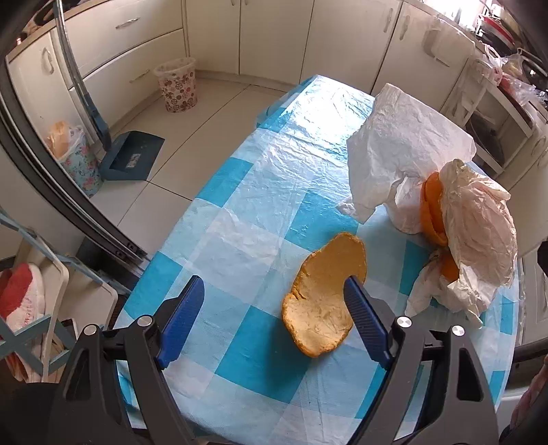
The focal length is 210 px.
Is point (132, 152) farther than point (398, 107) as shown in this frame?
Yes

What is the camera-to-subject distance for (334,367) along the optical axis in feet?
0.39

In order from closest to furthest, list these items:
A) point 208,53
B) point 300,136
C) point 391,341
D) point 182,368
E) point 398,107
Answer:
point 391,341 → point 182,368 → point 398,107 → point 300,136 → point 208,53

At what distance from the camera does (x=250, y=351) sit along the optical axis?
0.12 metres

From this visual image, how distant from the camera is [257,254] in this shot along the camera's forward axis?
15.4 centimetres

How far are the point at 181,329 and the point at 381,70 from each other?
3.619 ft

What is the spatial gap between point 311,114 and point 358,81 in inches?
33.35

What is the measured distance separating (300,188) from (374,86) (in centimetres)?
97.1

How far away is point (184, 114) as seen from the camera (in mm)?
890

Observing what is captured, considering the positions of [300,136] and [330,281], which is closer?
[330,281]

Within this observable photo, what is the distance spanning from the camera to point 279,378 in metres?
0.11

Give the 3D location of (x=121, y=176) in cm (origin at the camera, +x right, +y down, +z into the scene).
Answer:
(-60.1, -18.3, 66.4)

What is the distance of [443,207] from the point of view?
140mm

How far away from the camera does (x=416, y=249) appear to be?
0.563 feet

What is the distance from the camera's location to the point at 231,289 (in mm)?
139

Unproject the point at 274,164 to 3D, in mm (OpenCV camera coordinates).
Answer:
(1, -56, 198)

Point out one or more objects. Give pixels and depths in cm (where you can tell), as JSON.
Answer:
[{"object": "floral waste bin", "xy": [176, 84], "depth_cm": 75.4}, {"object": "blue-checked table", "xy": [246, 191], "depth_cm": 17.9}, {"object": "bagged floral bin", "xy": [73, 154]}, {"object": "wrapper", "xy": [479, 236]}, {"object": "blue dustpan", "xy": [132, 161], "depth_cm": 71.2}, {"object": "white sheet", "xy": [400, 150], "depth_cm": 15.1}]

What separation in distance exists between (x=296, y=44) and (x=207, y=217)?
1.05 metres
